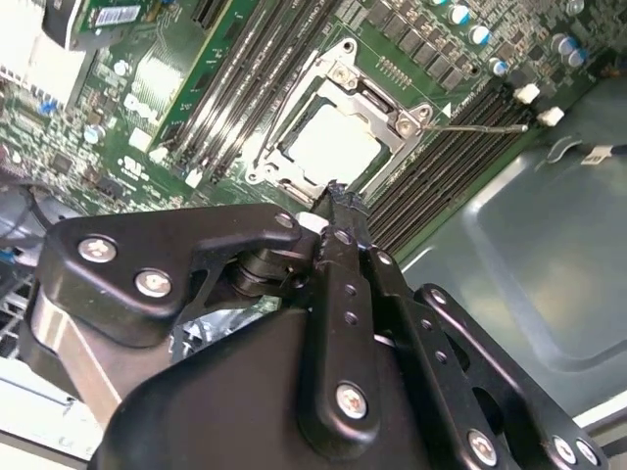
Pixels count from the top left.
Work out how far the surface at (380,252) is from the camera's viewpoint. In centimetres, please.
13.1 centimetres

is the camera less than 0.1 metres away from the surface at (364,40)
no

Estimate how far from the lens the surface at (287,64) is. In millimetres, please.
207 millimetres

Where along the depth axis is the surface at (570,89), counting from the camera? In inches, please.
8.3 inches

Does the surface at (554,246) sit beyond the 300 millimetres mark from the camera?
no

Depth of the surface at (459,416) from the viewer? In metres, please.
0.069 metres

